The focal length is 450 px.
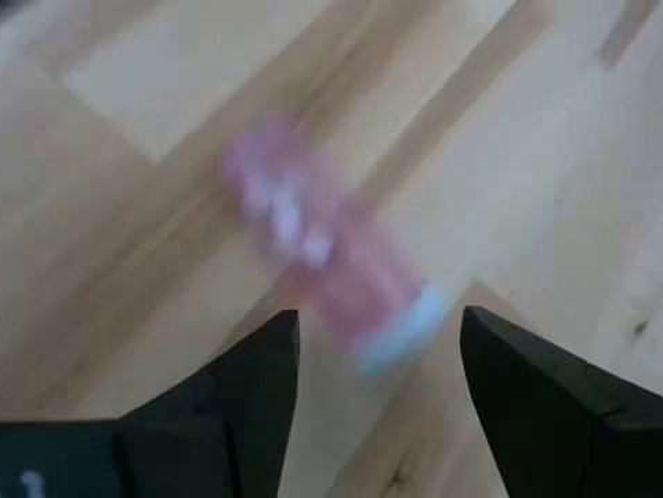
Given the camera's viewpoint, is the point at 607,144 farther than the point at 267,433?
Yes

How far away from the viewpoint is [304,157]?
130 mm

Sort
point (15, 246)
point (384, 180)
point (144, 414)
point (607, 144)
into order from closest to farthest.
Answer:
point (144, 414), point (15, 246), point (384, 180), point (607, 144)

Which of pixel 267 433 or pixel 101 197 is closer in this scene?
pixel 267 433

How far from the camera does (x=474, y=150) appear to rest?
143 mm

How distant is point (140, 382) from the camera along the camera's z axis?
0.108 m

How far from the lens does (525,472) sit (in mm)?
74

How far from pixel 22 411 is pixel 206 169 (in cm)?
7.2

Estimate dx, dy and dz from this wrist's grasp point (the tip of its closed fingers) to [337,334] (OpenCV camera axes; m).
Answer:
(-0.011, 0.004, 0.013)

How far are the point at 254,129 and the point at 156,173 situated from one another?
0.030 metres

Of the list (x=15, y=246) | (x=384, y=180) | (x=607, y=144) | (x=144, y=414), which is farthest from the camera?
(x=607, y=144)

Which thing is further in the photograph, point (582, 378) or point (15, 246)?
point (15, 246)

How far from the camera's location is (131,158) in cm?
11.9

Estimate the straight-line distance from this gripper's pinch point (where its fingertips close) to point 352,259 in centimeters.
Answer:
2.5

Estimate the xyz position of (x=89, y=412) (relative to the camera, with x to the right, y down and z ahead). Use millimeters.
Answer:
(-56, 38, 105)

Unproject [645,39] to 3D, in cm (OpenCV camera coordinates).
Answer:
(12.3, -8.2, 17.2)

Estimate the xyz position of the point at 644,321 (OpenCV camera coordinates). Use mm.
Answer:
(103, 24, 144)

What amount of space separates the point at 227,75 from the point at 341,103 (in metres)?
0.034

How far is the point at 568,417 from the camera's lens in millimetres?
62

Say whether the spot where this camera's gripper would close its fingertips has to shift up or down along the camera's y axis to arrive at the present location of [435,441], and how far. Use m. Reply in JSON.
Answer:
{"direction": "down", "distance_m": 0.033}

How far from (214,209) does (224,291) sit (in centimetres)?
2.2

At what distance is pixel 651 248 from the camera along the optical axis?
151 mm

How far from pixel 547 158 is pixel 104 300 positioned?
14.1cm

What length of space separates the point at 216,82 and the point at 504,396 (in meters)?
0.110

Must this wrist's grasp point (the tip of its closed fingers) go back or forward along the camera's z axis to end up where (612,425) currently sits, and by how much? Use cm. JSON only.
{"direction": "back", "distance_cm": 5.3}

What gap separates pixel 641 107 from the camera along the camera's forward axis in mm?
164

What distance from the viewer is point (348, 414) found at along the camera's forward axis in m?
0.117
